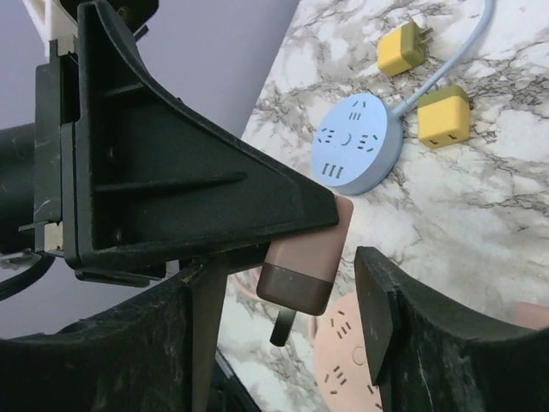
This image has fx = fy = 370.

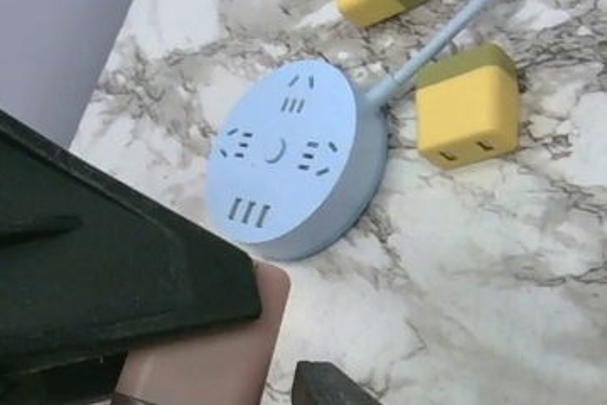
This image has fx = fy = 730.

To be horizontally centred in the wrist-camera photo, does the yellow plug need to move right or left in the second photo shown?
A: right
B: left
B
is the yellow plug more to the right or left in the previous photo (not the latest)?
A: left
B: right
B
